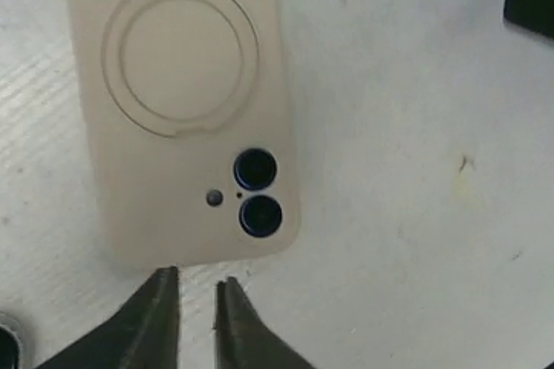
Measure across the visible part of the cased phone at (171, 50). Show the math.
Real size ≈ 7.8 cm
Edge pixels: (77, 60), (281, 39)
Size in pixels = √((281 - 77)² + (60 - 39)²) = 205 px
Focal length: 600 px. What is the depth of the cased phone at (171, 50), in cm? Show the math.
Distance = focal length · real size / size in pixels = 600 · 7.8 / 205 = 22.8 cm
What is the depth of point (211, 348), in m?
0.25
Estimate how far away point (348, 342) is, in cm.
25.7
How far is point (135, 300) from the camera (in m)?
0.12
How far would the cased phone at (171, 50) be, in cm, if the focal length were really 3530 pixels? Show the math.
Distance = focal length · real size / size in pixels = 3530 · 7.8 / 205 = 134.3 cm
